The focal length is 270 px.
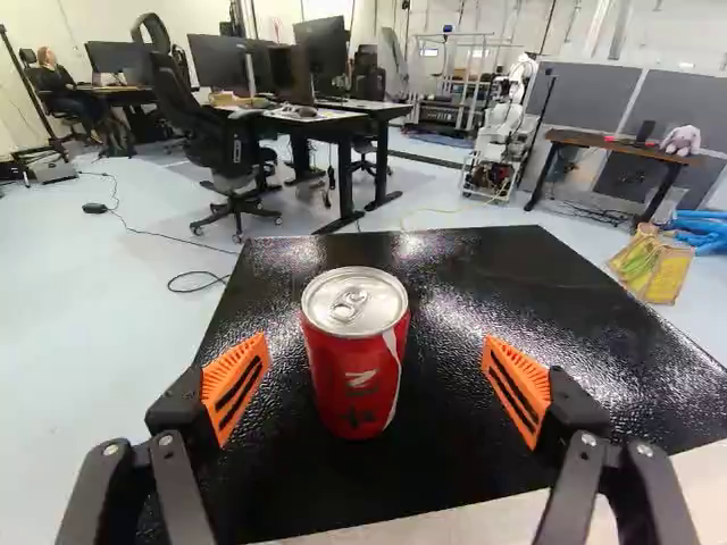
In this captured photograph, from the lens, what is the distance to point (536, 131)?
8.320 feet

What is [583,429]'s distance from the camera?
0.112 meters

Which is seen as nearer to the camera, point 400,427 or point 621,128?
point 400,427

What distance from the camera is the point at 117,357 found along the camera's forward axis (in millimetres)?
1155

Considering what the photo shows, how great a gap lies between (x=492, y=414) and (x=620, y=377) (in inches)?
4.93

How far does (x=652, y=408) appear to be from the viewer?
207mm

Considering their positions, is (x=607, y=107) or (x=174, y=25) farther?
(x=174, y=25)

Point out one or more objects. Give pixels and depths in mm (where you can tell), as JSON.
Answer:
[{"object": "black fridge", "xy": [545, 295], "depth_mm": 316}, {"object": "red can", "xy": [354, 358]}]

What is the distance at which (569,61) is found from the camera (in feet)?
7.708

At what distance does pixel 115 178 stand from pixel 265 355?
407.1cm

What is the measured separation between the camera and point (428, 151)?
4437 millimetres

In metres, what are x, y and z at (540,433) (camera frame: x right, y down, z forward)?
(0.073, 0.066, 0.118)

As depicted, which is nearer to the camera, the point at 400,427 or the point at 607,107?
the point at 400,427

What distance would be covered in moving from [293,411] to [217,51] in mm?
2704

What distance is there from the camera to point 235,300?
1.002 ft

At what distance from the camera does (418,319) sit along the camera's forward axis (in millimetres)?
286

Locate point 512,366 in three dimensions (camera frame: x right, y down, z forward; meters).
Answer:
(0.073, 0.044, 0.143)

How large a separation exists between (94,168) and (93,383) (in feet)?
11.798
